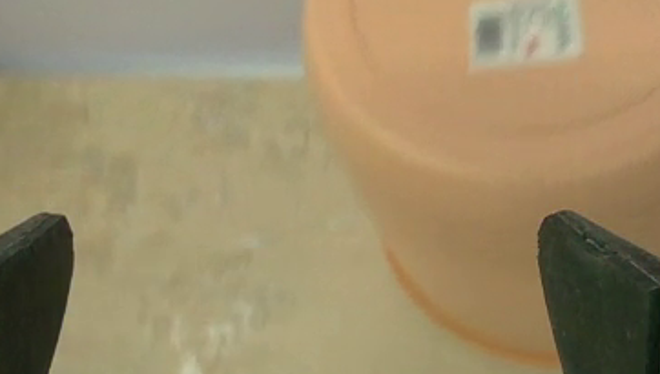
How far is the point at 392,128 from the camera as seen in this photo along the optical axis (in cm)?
31.3

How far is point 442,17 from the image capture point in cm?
32.3

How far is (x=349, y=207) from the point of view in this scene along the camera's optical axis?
58.0 cm

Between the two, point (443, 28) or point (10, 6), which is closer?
point (443, 28)

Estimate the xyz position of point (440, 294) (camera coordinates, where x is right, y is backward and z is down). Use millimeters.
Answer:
(62, -453, 61)

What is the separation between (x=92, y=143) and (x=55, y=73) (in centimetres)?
9.4

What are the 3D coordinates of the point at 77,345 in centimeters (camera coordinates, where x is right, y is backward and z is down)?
(-19.3, -60.1, 12.0)

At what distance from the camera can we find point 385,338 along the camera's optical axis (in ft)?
1.756

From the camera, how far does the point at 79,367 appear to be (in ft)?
1.945

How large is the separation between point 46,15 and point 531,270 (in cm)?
47.6

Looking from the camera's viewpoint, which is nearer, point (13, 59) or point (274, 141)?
point (274, 141)

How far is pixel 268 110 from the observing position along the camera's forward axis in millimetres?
633

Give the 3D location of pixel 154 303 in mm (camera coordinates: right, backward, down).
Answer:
(-133, -596, 87)

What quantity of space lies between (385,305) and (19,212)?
0.332 metres

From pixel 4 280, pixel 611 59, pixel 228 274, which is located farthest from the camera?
pixel 228 274

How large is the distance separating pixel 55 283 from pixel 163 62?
555 mm

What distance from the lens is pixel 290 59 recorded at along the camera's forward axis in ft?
2.082

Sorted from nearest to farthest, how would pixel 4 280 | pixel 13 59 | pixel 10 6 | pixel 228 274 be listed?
pixel 4 280 < pixel 228 274 < pixel 10 6 < pixel 13 59

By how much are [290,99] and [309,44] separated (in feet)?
0.952

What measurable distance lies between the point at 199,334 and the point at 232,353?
3.0 cm

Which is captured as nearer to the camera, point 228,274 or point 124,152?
point 228,274

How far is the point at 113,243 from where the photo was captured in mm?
627

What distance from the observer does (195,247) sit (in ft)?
1.982
